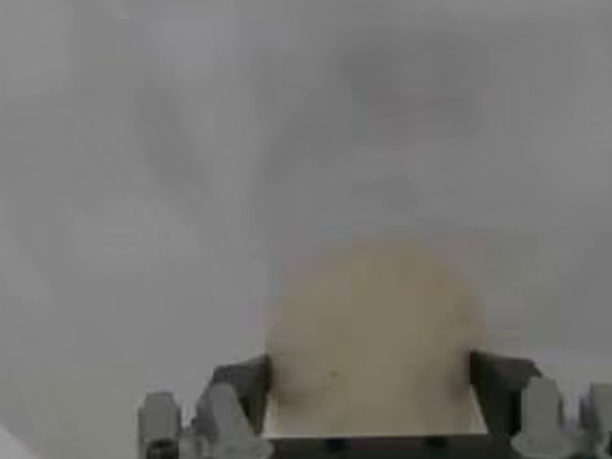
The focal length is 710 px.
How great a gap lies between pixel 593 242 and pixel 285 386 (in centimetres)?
12.6

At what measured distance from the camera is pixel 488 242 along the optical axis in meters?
0.26

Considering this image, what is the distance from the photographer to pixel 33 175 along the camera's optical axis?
0.838ft

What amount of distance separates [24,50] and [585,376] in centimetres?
23.3

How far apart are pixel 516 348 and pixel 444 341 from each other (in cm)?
4.2

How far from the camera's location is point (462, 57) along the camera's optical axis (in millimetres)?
262

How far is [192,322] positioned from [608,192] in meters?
0.16

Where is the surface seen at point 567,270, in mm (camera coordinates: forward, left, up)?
(259, -98, -15)

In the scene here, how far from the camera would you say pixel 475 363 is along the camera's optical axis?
0.23 metres

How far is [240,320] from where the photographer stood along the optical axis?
0.846 feet

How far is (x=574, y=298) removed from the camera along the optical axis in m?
0.26

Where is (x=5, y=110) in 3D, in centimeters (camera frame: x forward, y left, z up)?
(25.3, 10.4, 4.1)

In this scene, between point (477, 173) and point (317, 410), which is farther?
point (477, 173)

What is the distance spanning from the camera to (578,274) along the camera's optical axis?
0.848ft

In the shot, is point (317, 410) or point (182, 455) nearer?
point (182, 455)

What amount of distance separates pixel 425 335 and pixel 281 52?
115mm

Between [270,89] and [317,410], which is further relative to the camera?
[270,89]

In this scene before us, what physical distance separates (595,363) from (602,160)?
0.248 feet

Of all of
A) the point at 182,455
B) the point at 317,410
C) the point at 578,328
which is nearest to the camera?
the point at 182,455

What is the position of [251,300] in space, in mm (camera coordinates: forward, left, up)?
(258, 19, -25)

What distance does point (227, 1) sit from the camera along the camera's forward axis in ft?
0.86

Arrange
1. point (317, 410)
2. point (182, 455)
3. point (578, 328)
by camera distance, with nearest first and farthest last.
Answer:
point (182, 455)
point (317, 410)
point (578, 328)

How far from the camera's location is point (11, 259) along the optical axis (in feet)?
0.83
